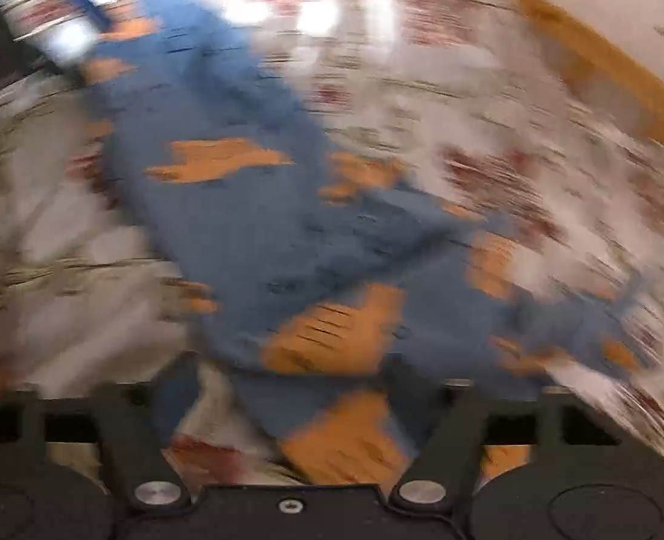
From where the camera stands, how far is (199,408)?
0.176m

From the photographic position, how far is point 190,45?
1.093 feet

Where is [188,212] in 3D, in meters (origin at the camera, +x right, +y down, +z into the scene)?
(-0.078, -0.031, 0.236)

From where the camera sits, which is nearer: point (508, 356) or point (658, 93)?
point (508, 356)

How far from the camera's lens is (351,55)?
0.484m

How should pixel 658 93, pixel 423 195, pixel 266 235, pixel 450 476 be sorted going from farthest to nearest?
pixel 658 93, pixel 423 195, pixel 266 235, pixel 450 476

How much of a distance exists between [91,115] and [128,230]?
103 millimetres

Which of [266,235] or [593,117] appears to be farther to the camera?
[593,117]

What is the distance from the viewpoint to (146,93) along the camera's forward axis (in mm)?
284

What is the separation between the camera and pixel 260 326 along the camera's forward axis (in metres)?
0.205

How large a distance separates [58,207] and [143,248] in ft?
0.177

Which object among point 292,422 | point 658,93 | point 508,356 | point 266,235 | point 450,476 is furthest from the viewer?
point 658,93

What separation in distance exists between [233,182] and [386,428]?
0.171 m

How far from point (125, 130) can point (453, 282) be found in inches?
8.34

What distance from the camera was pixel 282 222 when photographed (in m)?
0.260

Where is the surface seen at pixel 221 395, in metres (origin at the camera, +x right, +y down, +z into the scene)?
(-0.046, 0.053, 0.181)

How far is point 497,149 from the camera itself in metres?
0.483

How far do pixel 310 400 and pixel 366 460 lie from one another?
0.119 ft

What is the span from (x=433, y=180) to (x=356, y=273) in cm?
18.0

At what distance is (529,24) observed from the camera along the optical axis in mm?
681

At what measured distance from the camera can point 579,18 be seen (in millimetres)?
668

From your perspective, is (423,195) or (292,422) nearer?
(292,422)

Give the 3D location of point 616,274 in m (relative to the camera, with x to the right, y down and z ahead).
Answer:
(0.295, 0.007, 0.400)
